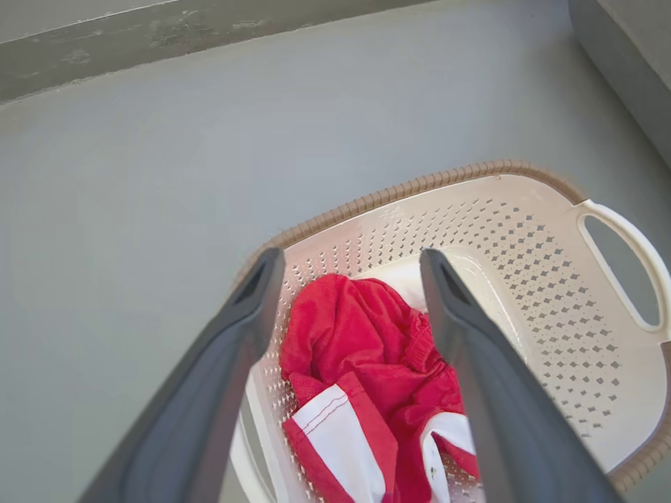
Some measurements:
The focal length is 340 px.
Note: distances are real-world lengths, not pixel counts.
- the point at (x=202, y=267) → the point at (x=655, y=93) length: 0.546 metres
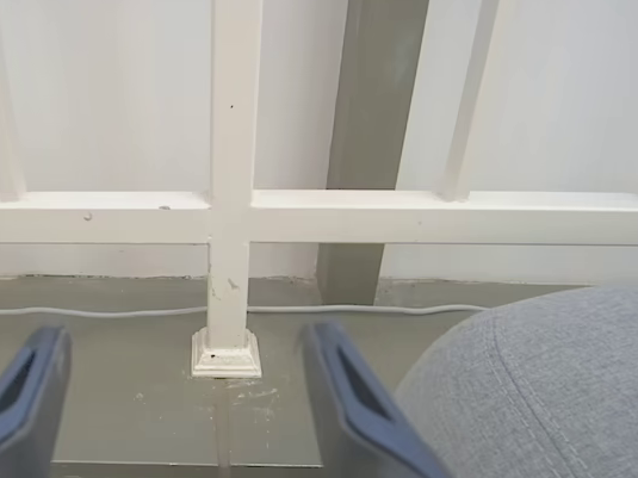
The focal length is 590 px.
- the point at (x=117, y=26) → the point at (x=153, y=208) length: 0.293 metres
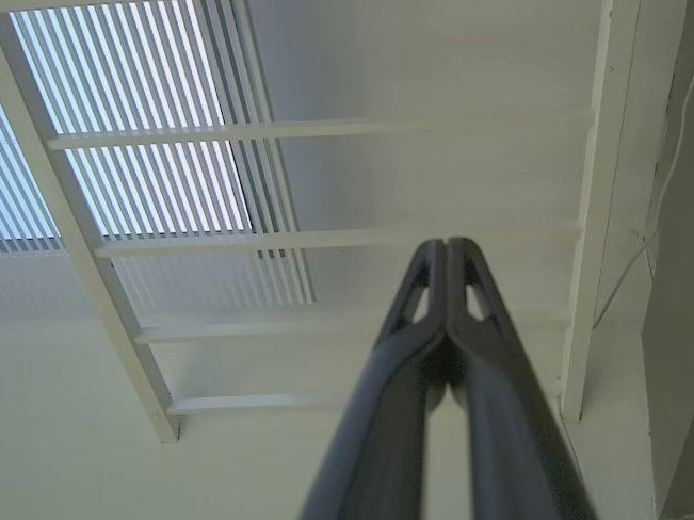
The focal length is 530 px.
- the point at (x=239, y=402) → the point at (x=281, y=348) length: 0.132 metres
